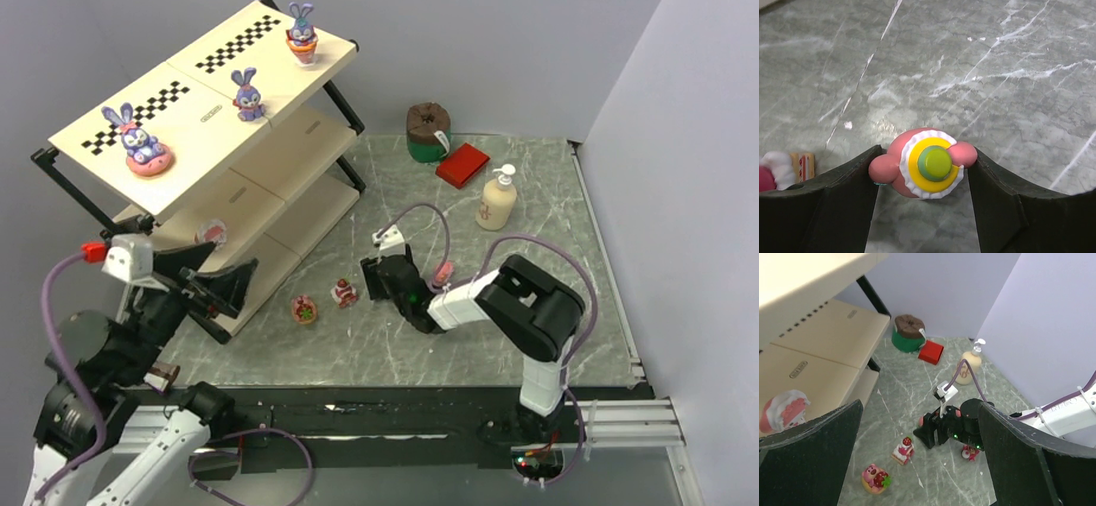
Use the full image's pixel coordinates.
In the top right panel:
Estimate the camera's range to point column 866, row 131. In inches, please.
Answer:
6.1 in
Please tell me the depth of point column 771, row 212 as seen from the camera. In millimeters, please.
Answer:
49 mm
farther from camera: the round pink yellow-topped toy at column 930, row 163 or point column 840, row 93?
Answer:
point column 840, row 93
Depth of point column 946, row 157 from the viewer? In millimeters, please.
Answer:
101 mm
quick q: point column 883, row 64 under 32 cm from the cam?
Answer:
yep
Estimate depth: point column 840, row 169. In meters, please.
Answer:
0.097 m
